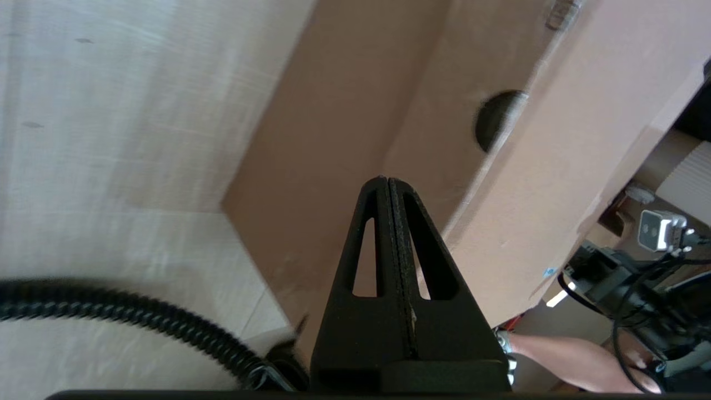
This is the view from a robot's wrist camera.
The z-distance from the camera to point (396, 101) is 18 centimetres.
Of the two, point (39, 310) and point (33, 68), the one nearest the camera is point (33, 68).
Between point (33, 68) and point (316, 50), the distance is 14 centimetres.
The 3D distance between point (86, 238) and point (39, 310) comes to 5 centimetres.
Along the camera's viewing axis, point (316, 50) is 23 centimetres out.
